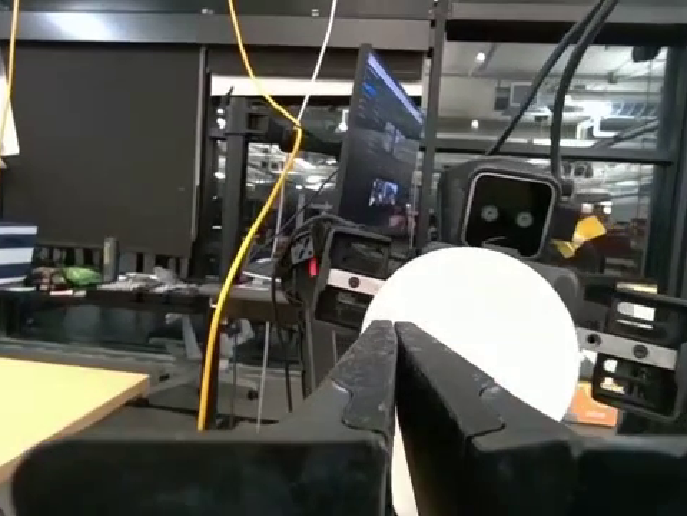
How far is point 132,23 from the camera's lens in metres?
2.735

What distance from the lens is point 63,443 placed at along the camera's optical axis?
0.035 m

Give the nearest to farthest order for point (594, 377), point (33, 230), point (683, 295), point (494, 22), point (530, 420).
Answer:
point (530, 420) → point (594, 377) → point (683, 295) → point (33, 230) → point (494, 22)

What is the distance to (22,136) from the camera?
2.811 metres

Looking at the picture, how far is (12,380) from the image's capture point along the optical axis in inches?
34.02

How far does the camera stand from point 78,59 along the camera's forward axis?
2.776 m

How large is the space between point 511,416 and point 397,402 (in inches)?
1.32

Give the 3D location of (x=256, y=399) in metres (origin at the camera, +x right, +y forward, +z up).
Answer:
(-0.429, 2.280, -0.699)

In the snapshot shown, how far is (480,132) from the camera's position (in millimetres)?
2973

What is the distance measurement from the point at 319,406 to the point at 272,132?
0.981 metres

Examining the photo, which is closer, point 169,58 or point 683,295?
point 683,295

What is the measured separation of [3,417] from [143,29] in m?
2.659

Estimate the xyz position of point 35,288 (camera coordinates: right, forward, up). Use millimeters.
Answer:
(-1168, 1729, -117)

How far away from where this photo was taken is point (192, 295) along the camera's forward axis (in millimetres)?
1715

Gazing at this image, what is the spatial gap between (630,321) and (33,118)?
134.12 inches

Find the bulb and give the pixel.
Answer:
[480,337]

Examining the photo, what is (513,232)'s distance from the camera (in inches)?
9.76

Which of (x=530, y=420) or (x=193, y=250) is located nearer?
(x=530, y=420)
